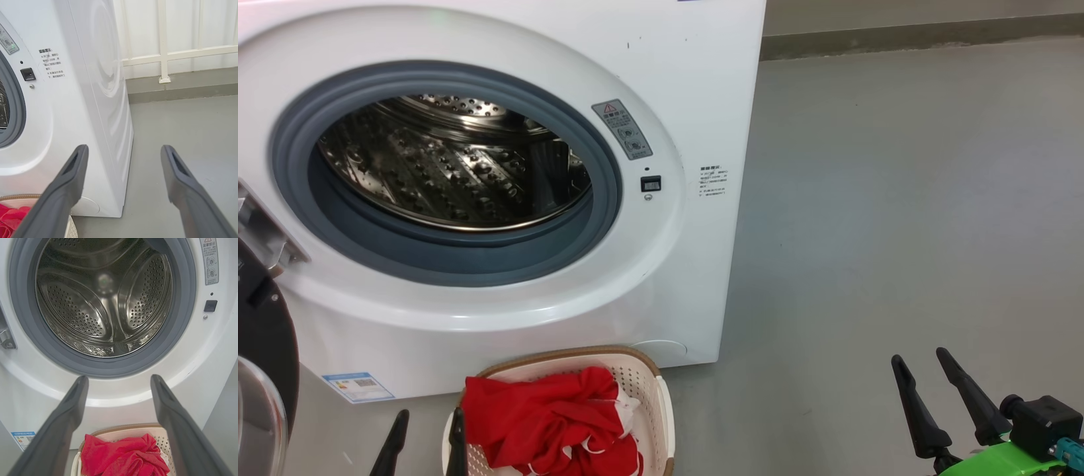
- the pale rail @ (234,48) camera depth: 1159 mm
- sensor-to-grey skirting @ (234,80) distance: 1125 mm
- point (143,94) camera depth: 1223 mm
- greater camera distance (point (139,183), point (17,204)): point (139,183)
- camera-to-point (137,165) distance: 764 mm
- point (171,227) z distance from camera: 520 mm
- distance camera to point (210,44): 1212 mm
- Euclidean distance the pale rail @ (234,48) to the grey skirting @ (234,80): 209 mm
